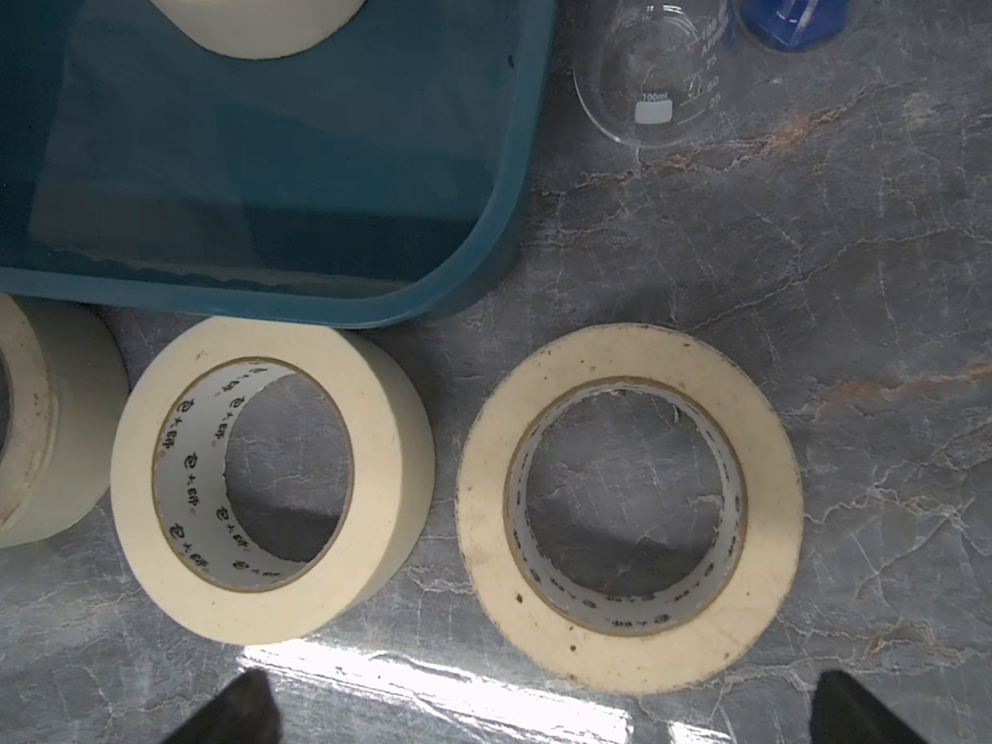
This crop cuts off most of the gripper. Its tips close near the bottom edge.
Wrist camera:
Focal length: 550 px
[request] In the direction the gripper is pointing, how far off is the roll @ x=625, y=643? Roughly is fine. Don't use digits.
[reply] six centimetres
[request] Could you tell me how far to the left or right the roll @ x=625, y=643 is from the fingers? Roughly is fine. Don't use digits.
[reply] three centimetres right
